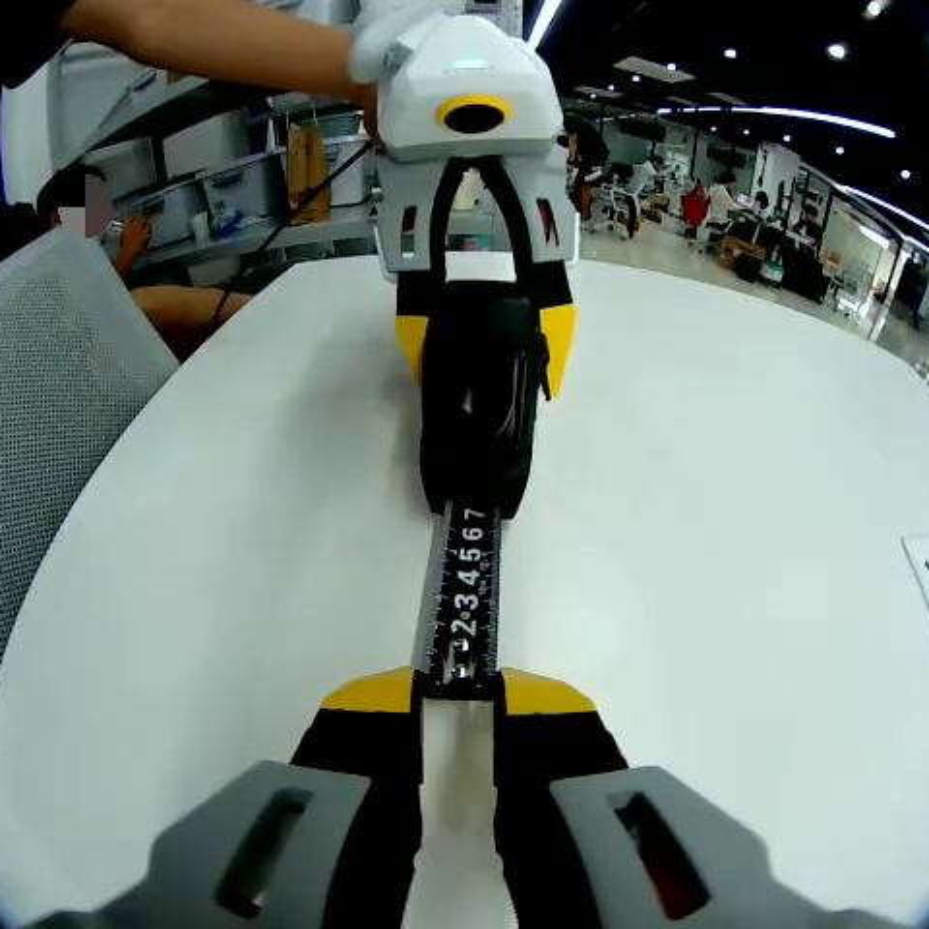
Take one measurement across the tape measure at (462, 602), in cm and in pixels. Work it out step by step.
True size ≈ 2.2 cm
Opposite edges: (432, 598), (496, 607)
Size in pixels = √((496 − 432)² + (607 − 598)²) = 65 px
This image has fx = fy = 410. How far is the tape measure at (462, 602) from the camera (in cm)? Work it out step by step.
Depth = focal length × true size / size in pixels = 410 × 2.2 / 65 = 13.9 cm
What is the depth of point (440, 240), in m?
0.18
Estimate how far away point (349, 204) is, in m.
1.00
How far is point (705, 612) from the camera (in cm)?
14.5
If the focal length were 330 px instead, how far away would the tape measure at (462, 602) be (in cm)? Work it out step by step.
Depth = focal length × true size / size in pixels = 330 × 2.2 / 65 = 11.2 cm
